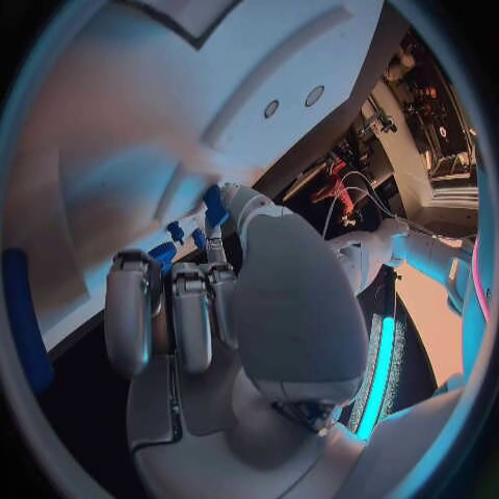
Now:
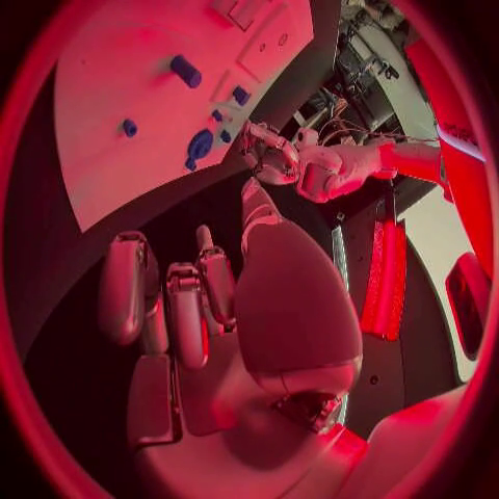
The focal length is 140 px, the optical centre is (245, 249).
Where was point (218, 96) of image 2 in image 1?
[167, 215]
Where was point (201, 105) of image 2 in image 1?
[135, 234]
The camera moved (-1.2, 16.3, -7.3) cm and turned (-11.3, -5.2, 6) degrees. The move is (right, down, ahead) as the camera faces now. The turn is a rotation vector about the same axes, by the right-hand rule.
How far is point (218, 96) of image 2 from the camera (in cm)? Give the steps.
Same point in image 1: (167, 215)
Lens distortion: too large to triangulate
Depth by eye ≈ 17.2 cm
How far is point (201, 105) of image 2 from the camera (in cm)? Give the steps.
Same point in image 1: (135, 234)
Lens distortion: too large to triangulate
Depth by eye ≈ 17.1 cm
